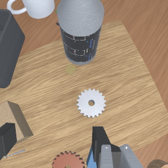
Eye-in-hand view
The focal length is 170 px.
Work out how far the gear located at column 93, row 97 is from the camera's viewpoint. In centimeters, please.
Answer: 29.8 cm
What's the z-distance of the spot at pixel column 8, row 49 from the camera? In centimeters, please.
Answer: 28.5 cm
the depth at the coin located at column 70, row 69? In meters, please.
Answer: 0.332 m
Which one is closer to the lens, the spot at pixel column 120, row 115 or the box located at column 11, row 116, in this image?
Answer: the box located at column 11, row 116
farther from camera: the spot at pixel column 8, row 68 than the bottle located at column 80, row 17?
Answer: yes
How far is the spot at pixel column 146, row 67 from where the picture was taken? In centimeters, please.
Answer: 33.8 cm
